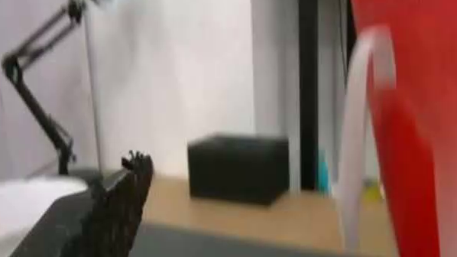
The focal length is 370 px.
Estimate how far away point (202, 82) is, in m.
0.952
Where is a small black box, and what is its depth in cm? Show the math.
Pixel: (244, 169)
Endpoints: (188, 166), (289, 172)
Apparent size = √((289 - 188)² + (172 - 166)²) = 101 px
Physical size ≈ 22.9 cm
Depth = focal length · physical size / apparent size = 370 · 22.9 / 101 = 83.9 cm
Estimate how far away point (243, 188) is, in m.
0.803
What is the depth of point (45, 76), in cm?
109.0
